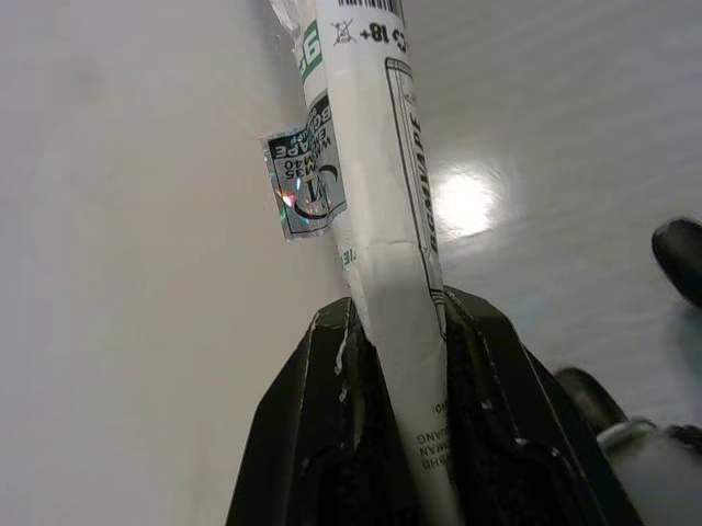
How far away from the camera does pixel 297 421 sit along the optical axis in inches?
2.37

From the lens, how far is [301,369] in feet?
0.223

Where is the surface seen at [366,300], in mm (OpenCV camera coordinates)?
(2, 5, 67)

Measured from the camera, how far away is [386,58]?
0.067 m

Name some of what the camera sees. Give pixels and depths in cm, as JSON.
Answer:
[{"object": "long white printed packet", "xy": [373, 132], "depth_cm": 6.6}]

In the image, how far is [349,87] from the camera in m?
0.066

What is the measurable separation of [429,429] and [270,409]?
0.078 feet

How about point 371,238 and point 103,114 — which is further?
point 103,114

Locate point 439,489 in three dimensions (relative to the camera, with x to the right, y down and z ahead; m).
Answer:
(0.013, 0.034, 0.068)

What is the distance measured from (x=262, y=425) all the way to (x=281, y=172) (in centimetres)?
6.1

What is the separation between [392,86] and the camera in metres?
0.067

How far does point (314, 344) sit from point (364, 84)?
4.0cm

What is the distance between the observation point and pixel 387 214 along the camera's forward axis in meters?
0.065

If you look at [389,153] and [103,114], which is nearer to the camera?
[389,153]

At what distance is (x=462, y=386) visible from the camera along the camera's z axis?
0.217ft

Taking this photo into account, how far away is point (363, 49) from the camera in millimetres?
66

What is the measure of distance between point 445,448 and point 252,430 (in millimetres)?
29
